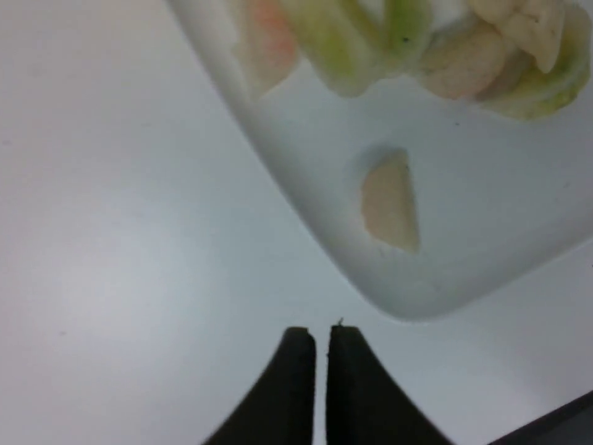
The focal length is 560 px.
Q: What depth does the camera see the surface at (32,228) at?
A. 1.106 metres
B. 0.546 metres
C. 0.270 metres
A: C.
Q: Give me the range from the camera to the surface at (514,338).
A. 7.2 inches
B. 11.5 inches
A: B.
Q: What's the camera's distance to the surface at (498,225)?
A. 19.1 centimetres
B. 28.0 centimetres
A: B.
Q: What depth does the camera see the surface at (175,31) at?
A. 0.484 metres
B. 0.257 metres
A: B.
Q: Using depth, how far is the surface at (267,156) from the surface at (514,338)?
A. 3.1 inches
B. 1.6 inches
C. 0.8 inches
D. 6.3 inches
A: D.
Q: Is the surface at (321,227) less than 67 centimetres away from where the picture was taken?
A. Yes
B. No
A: A.
